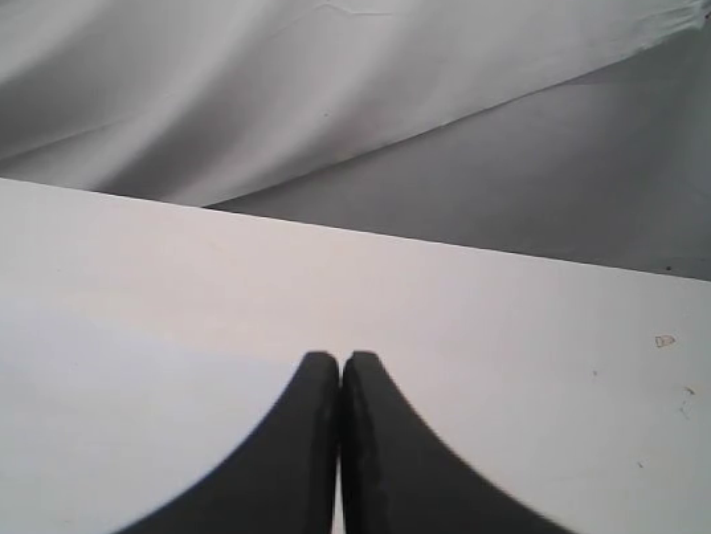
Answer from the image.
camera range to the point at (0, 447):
43.5 cm
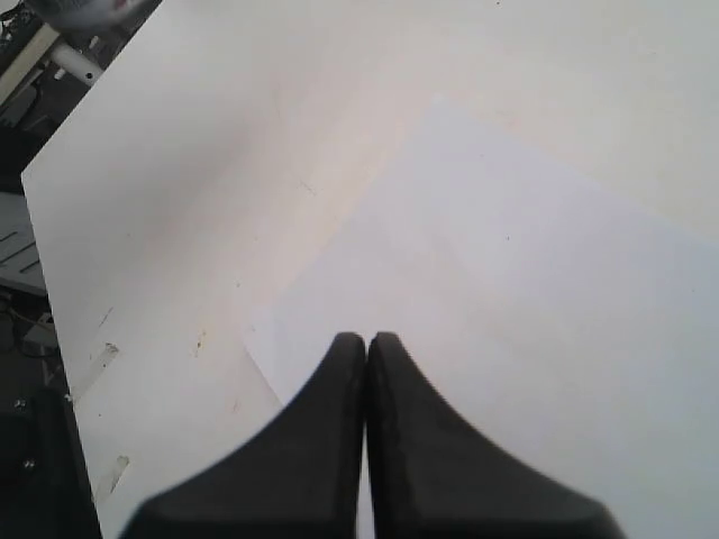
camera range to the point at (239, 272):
46.9 cm
